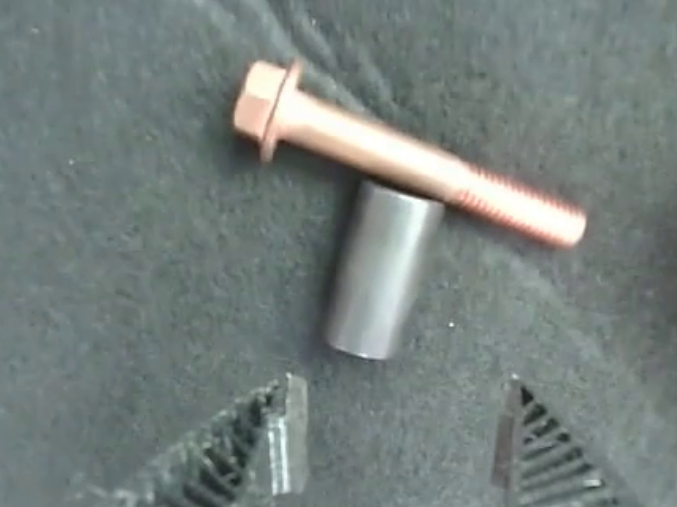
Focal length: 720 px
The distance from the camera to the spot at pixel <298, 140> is 153 millimeters.
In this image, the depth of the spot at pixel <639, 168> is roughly 162 millimeters.
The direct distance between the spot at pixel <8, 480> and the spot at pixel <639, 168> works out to 169 millimeters.
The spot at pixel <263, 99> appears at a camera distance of 148 millimeters.
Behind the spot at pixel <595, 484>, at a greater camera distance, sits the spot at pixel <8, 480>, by 83 millimeters.
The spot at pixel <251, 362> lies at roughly 175 millimeters from the camera.
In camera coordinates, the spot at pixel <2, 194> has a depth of 172 millimeters.
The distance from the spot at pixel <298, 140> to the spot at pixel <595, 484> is 90 millimeters.
